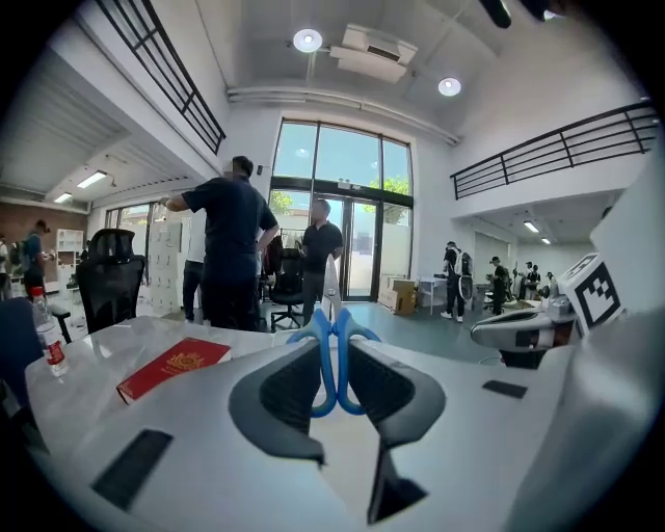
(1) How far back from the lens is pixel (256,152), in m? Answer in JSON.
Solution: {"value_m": 2.626}
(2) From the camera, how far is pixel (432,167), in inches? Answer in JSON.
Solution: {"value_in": 131.7}
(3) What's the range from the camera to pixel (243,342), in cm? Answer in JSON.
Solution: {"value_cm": 48.3}
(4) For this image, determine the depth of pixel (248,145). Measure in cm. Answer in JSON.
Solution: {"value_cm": 257.7}
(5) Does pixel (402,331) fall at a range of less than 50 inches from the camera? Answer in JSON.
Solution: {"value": false}
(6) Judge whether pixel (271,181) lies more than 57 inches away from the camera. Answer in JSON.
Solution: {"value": true}
